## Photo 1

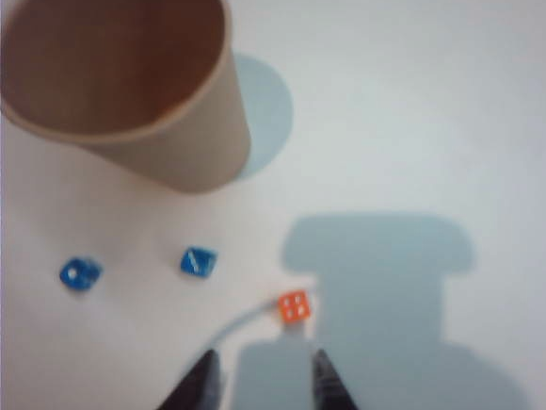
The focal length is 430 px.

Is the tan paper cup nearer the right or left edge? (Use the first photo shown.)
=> left
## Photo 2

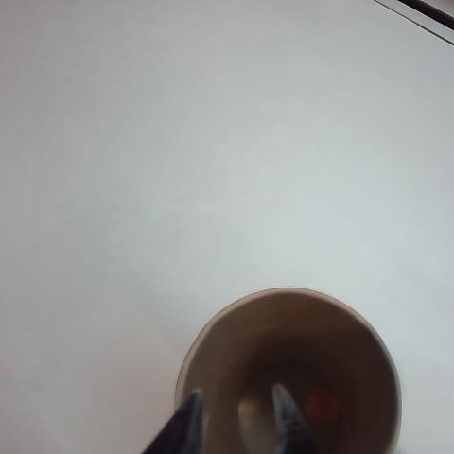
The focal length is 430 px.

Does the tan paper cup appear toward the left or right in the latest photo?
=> right
